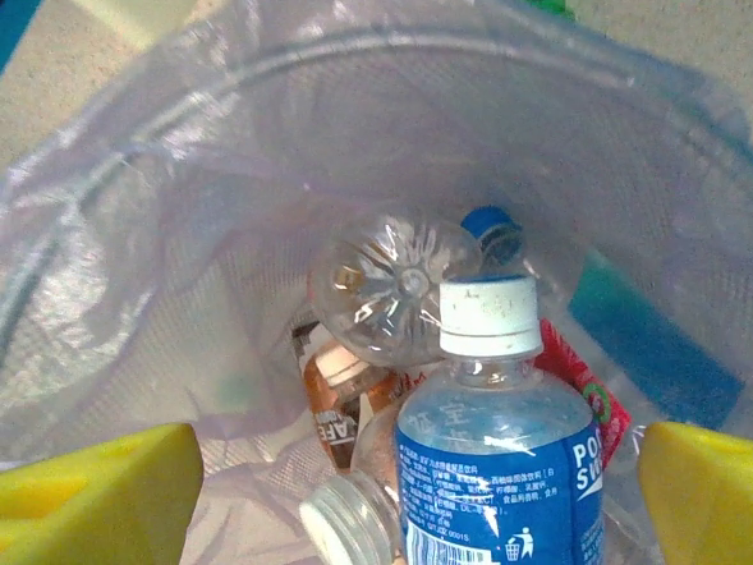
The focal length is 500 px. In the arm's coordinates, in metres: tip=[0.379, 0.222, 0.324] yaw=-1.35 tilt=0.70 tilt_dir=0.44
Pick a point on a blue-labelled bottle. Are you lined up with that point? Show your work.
Blue-labelled bottle: at (491, 462)
Going straight down, the gripper lands at: (447, 424)
Gap right in the image: about 0.011 m
Gap up in the image: about -0.009 m
Image right, in the arm's axes = (cos(yaw), sin(yaw)) = (cos(-1.35), sin(-1.35)) = (0.219, -0.976)
Image up, in the arm's axes = (-sin(yaw), cos(yaw)) = (0.976, 0.219)
Move = gap right * image right + gap up * image up = 0.011 * (0.219, -0.976) + (-0.009) * (0.976, 0.219) = (-0.006, -0.013) m
New position = tip + move = (0.379, 0.222) + (-0.006, -0.013) = (0.373, 0.209) m
Length of the move = sqrt((-0.006)^2 + (-0.013)^2) = 0.014 m
Lined up (within 0.02 m)? 0.014 < 0.02, so yes
